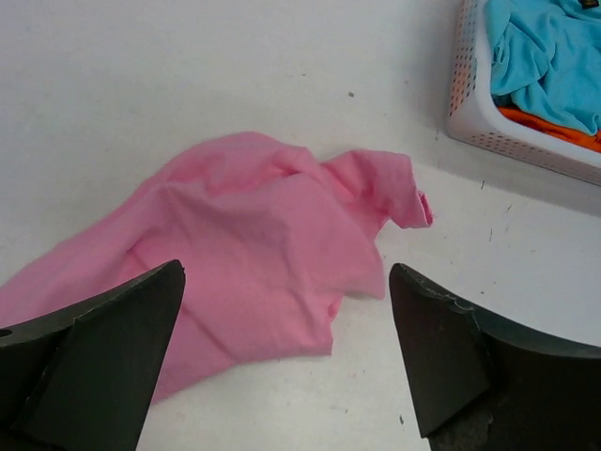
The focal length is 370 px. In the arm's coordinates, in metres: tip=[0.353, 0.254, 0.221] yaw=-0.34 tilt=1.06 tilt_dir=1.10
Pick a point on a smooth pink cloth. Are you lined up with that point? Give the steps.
Smooth pink cloth: at (269, 229)
Spot straight below the gripper: (245, 281)
Error right in the image ≈ 0.018 m
Error up in the image ≈ 0.043 m
Image right, in the arm's axes = (cos(yaw), sin(yaw)) = (cos(-0.34), sin(-0.34)) = (0.943, -0.333)
Image up, in the arm's axes = (-sin(yaw), cos(yaw)) = (0.333, 0.943)
Move = error right * image right + error up * image up = 0.018 * (0.943, -0.333) + 0.043 * (0.333, 0.943) = (0.031, 0.035) m
New position = tip + move = (0.353, 0.254) + (0.031, 0.035) = (0.384, 0.289) m
Distance to move = sqrt(0.031^2 + 0.035^2) = 0.047 m
Lined up (within 0.02 m)? 0.047 >= 0.02, so no
